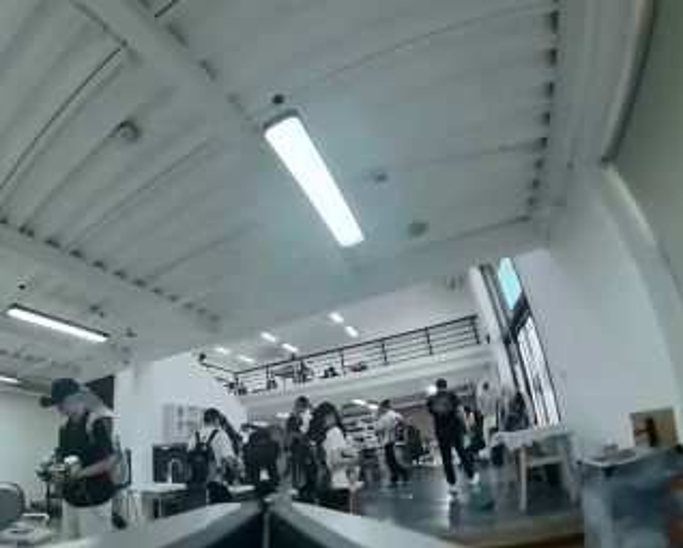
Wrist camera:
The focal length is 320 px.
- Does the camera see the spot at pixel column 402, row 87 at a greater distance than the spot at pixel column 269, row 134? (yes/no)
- yes
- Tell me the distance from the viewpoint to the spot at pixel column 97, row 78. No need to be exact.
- 1.3 m
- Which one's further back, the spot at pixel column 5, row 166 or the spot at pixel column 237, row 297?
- the spot at pixel column 237, row 297
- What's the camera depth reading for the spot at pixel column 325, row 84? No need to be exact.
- 1.7 m
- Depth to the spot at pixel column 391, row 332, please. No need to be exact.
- 5.5 m
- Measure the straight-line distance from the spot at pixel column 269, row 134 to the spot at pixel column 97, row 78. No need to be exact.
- 0.9 m
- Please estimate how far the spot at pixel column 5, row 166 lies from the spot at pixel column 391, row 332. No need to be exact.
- 5.3 m
